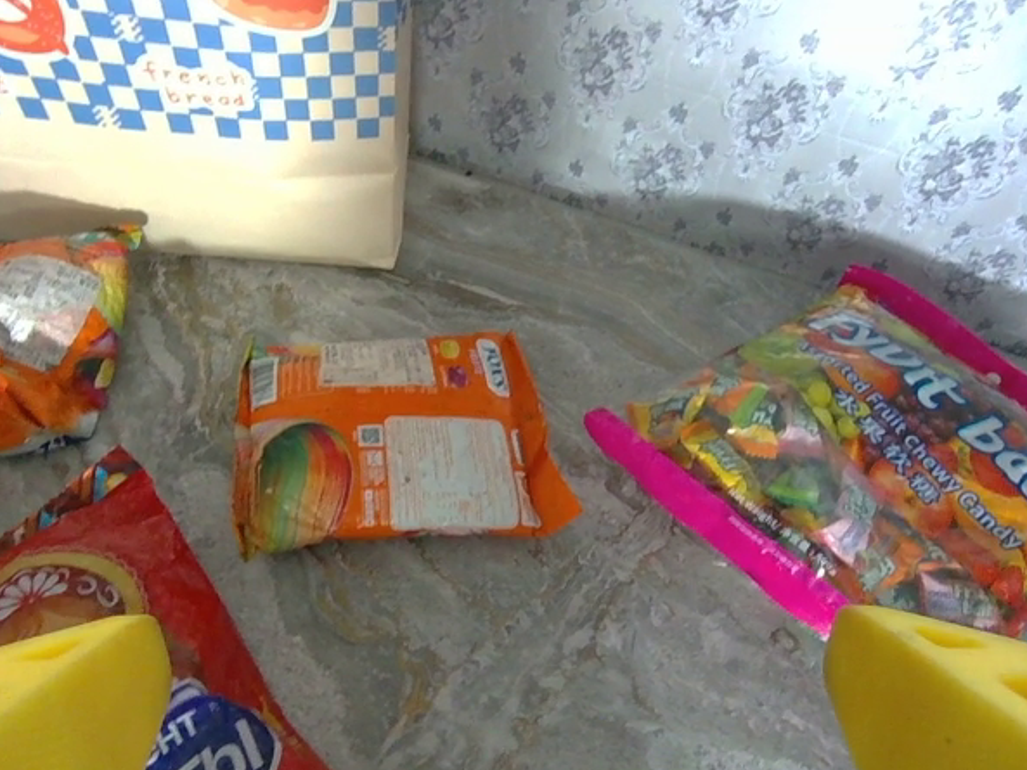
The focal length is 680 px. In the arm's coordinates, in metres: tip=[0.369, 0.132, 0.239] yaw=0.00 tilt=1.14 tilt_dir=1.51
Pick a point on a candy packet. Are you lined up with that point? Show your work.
Candy packet: at (856, 455)
Spot straight below the gripper: below the image
Error right in the image: about 0.202 m
Error up in the image: about 0.154 m
Image right, in the arm's axes = (cos(yaw), sin(yaw)) = (cos(0.00), sin(0.00)) = (1.000, 0.000)
Image up, in the arm's axes = (-sin(yaw), cos(yaw)) = (0.000, 1.000)
Move = error right * image right + error up * image up = 0.202 * (1.000, 0.000) + 0.154 * (0.000, 1.000) = (0.202, 0.154) m
Target = tip + move = (0.369, 0.132) + (0.202, 0.154) = (0.571, 0.286) m
Distance to move = sqrt(0.202^2 + 0.154^2) = 0.254 m
Lined up (within 0.02 m)? 0.254 >= 0.02, so no
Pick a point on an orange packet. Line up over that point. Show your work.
Orange packet: at (406, 438)
Spot straight below the gripper: below the image
Error right in the image: about -0.021 m
Error up in the image: about 0.160 m
Image right, in the arm's axes = (cos(yaw), sin(yaw)) = (cos(0.00), sin(0.00)) = (1.000, 0.000)
Image up, in the arm's axes = (-sin(yaw), cos(yaw)) = (0.000, 1.000)
Move = error right * image right + error up * image up = -0.021 * (1.000, 0.000) + 0.160 * (0.000, 1.000) = (-0.021, 0.160) m
Target = tip + move = (0.369, 0.132) + (-0.021, 0.160) = (0.348, 0.292) m
Distance to move = sqrt((-0.021)^2 + 0.160^2) = 0.161 m
Lined up to begin with (within 0.02 m)? 0.161 >= 0.02, so no
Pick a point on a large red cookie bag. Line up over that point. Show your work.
Large red cookie bag: at (101, 552)
Spot straight below the gripper: below the image
Error right in the image: about -0.137 m
Error up in the image: about 0.090 m
Image right, in the arm's axes = (cos(yaw), sin(yaw)) = (cos(0.00), sin(0.00)) = (1.000, 0.000)
Image up, in the arm's axes = (-sin(yaw), cos(yaw)) = (0.000, 1.000)
Move = error right * image right + error up * image up = -0.137 * (1.000, 0.000) + 0.090 * (0.000, 1.000) = (-0.137, 0.090) m
Target = tip + move = (0.369, 0.132) + (-0.137, 0.090) = (0.232, 0.222) m
Distance to move = sqrt((-0.137)^2 + 0.090^2) = 0.164 m
Lined up to begin with (within 0.02 m)? 0.164 >= 0.02, so no
